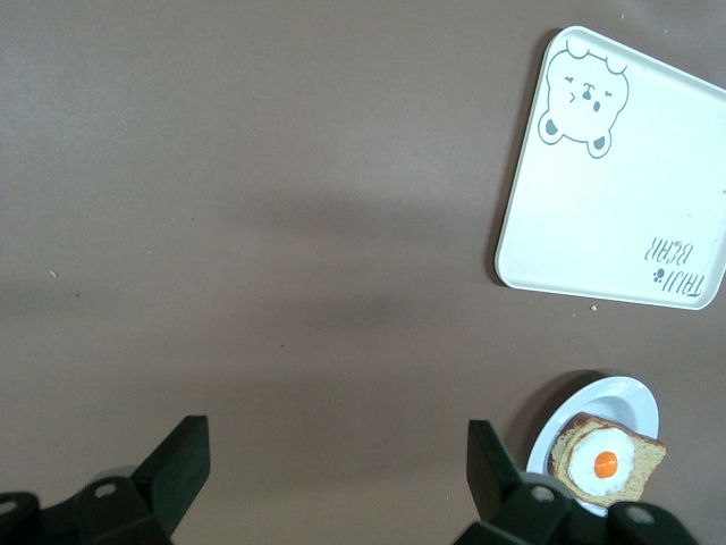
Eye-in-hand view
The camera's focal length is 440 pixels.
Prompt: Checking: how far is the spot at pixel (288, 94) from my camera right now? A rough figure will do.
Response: 36 cm

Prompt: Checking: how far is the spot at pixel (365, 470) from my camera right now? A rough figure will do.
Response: 48 cm

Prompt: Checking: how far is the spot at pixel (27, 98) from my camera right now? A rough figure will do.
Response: 30 cm

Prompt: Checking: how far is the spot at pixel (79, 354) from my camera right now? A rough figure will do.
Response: 35 cm

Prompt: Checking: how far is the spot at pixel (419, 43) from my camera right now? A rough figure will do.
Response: 39 cm

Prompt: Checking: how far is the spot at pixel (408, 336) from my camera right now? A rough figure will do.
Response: 46 cm

